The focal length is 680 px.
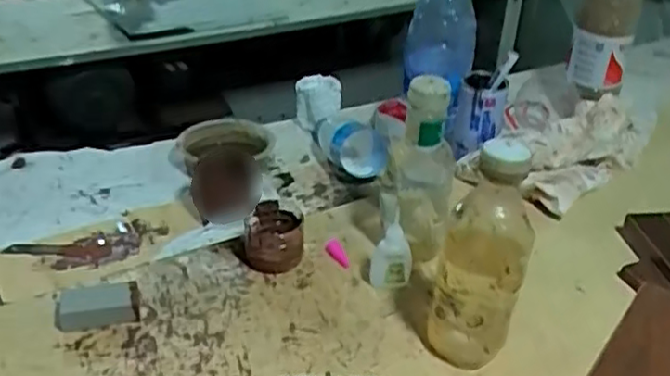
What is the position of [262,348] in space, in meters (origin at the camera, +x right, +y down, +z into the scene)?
(-0.067, 0.149, 0.628)

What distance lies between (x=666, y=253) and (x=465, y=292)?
31.0 centimetres

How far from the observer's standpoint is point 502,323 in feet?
1.95

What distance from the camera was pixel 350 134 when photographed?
35.41 inches

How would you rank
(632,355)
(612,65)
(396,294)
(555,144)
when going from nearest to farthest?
1. (632,355)
2. (396,294)
3. (555,144)
4. (612,65)

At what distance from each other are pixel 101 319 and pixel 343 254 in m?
0.26

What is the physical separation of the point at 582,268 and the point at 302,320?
336 mm

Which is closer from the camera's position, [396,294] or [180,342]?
[180,342]

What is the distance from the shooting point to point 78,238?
2.481 ft

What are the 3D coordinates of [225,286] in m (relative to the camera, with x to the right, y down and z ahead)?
(-0.111, 0.101, 0.692)

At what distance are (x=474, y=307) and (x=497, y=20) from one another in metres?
1.34

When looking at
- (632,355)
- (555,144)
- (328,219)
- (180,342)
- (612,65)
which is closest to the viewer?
(632,355)

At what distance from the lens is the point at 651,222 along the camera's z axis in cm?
78.6

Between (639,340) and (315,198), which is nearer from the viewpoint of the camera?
(639,340)

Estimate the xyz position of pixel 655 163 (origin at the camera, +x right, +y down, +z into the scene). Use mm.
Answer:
(459, -35, 973)

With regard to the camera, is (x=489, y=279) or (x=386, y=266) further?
(x=386, y=266)

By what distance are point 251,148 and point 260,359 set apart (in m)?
0.39

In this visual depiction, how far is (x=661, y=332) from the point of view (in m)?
0.36

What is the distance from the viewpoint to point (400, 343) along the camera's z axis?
2.101ft

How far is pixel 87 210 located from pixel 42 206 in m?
0.06

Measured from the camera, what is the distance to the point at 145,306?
66.3cm

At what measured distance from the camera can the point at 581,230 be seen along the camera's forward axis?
0.81 meters

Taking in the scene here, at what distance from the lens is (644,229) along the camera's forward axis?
30.60 inches
